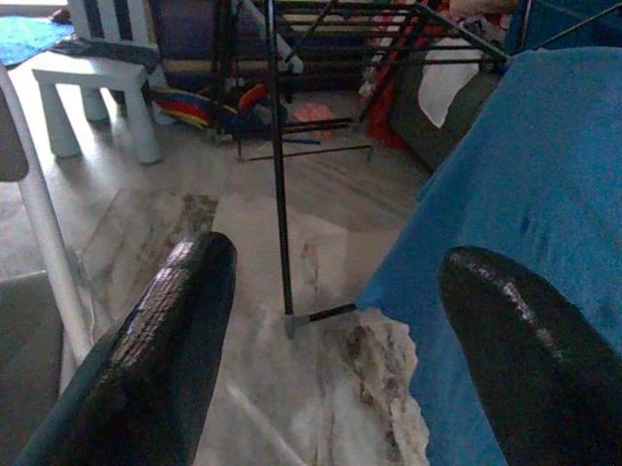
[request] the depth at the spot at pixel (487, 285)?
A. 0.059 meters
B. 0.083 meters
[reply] B
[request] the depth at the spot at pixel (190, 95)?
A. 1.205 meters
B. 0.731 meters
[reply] A
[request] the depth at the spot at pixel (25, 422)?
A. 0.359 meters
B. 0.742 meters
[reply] A
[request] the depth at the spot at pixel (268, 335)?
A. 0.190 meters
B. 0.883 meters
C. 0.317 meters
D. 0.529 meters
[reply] B
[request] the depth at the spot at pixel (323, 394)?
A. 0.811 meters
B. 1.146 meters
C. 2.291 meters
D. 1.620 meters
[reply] A
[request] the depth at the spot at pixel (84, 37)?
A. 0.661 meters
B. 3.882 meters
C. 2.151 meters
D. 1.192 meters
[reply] D
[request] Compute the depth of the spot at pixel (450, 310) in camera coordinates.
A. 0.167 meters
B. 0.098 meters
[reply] B
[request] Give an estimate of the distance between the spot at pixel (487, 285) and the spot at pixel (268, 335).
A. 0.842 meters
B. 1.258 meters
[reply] A
